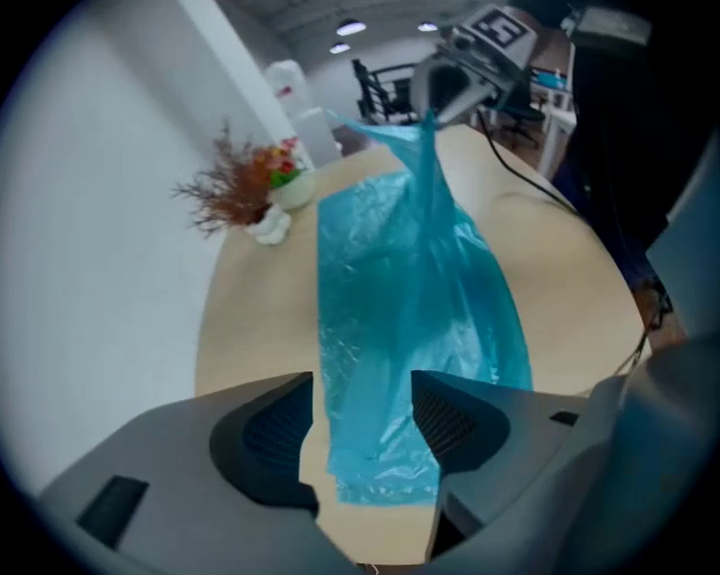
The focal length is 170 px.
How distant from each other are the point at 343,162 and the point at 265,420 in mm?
675

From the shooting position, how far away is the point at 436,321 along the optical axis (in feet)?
0.769

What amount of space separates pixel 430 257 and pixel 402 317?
0.113 m

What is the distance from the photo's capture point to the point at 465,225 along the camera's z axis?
0.923 feet

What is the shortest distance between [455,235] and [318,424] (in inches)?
15.05

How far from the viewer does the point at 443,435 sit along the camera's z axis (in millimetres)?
59

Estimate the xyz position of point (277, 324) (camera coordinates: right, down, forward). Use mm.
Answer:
(-162, 73, 322)

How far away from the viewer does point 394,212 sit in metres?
0.349

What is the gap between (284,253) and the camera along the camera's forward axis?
15.91 inches

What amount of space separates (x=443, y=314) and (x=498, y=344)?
0.284 ft

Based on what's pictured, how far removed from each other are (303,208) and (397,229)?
294 millimetres

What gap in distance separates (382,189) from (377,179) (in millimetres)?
47

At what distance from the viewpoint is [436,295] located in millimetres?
250

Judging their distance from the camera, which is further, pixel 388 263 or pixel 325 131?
pixel 325 131

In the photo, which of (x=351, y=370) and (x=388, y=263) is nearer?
(x=351, y=370)

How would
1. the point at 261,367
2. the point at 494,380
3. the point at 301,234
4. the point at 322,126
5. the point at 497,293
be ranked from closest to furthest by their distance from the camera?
the point at 494,380
the point at 497,293
the point at 261,367
the point at 301,234
the point at 322,126

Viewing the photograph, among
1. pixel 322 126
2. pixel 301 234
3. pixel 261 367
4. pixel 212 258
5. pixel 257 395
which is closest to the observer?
pixel 257 395

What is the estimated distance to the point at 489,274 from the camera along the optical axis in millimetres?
234

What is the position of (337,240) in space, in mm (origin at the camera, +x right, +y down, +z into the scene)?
(-49, -102, 366)

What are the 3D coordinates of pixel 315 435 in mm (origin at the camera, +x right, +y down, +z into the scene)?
(-68, 225, 216)

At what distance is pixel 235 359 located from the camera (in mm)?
319

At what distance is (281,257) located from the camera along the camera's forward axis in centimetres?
40.2

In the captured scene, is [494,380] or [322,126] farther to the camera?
[322,126]
